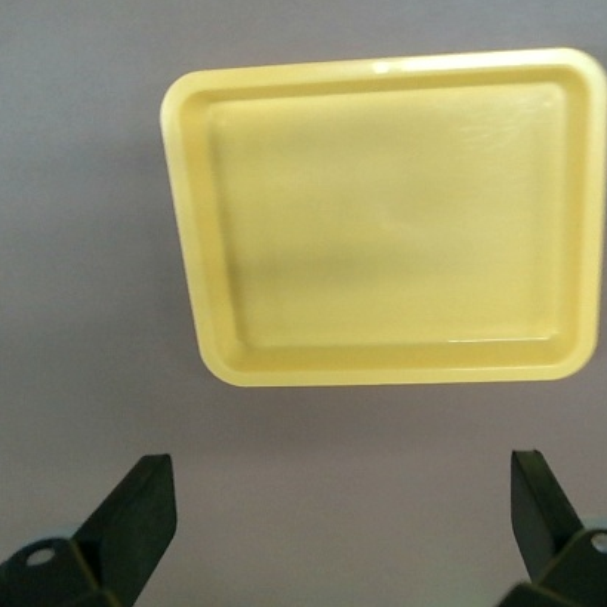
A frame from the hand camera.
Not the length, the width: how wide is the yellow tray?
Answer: The yellow tray: about 33.2 centimetres.
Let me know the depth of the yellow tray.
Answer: Approximately 47.4 centimetres.
